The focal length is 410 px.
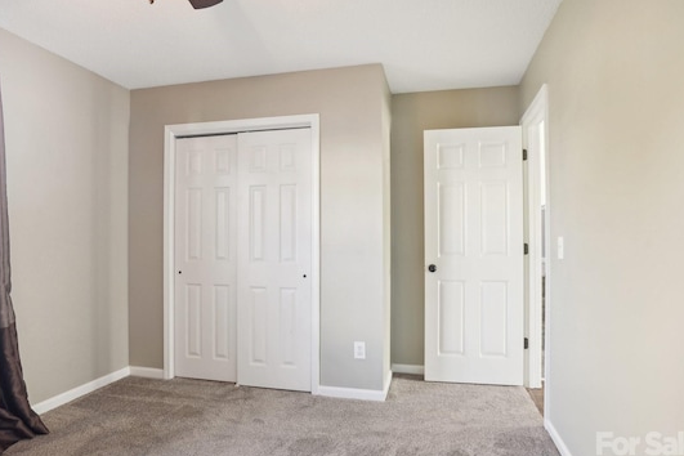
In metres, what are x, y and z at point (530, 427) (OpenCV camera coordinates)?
(1.14, 1.21, 2.55)

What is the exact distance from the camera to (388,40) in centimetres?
266

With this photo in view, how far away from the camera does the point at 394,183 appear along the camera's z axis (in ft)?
11.9

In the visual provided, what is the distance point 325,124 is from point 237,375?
82.1 inches

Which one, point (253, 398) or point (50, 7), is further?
point (253, 398)

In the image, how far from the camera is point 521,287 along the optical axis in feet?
10.8

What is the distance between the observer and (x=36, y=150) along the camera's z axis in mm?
2608

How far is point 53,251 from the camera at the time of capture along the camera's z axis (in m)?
2.71

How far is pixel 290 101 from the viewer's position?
314 centimetres

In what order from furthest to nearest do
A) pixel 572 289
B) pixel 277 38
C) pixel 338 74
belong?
pixel 338 74 > pixel 277 38 > pixel 572 289

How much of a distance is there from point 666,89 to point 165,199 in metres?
3.19

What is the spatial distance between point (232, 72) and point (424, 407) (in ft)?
9.28

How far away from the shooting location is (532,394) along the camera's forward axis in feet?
10.2

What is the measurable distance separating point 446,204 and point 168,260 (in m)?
2.34

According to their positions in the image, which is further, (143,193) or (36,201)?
(143,193)

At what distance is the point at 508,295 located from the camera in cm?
330

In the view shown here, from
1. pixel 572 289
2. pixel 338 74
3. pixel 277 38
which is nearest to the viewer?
pixel 572 289

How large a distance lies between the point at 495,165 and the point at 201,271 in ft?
8.29

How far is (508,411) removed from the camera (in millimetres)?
2782

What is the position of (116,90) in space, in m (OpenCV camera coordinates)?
(-1.87, -1.14, 3.30)

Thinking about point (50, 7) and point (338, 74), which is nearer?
point (50, 7)

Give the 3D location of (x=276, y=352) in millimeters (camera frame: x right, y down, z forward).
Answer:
(-516, 970, 3154)

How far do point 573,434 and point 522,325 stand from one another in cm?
127
